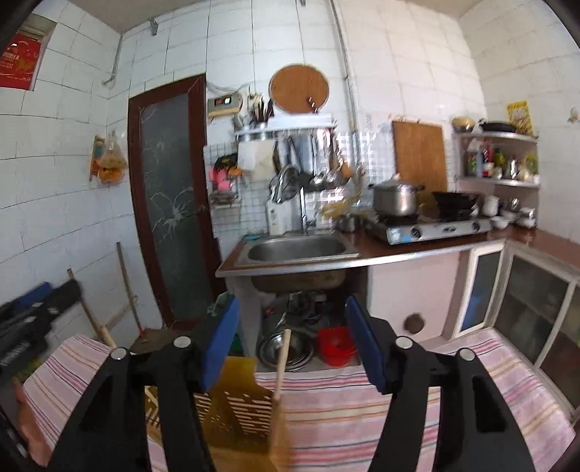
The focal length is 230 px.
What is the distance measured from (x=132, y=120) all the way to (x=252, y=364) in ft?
5.96

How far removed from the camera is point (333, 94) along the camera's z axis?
1.23 metres

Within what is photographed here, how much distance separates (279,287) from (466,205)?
3.545 feet

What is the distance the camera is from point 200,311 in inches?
63.35

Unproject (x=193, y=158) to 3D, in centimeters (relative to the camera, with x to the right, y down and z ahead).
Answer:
(-61.9, -49.8, 132.1)

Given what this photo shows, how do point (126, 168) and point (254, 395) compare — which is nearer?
point (254, 395)

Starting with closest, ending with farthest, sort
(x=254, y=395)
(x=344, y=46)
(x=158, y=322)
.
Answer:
1. (x=254, y=395)
2. (x=344, y=46)
3. (x=158, y=322)

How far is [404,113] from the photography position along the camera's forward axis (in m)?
1.25

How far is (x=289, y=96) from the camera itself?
3.996ft

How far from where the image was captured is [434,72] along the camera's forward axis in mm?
1163

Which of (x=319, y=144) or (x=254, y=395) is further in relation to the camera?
(x=319, y=144)

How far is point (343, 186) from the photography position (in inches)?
52.54

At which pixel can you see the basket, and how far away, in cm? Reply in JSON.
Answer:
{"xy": [238, 403], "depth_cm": 20.2}

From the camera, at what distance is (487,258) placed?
89.3 centimetres

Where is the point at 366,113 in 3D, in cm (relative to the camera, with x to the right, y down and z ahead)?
(48.9, -77.8, 125.8)

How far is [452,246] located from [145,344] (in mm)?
2134

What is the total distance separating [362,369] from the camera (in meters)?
0.34

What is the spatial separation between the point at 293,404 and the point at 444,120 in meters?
1.86
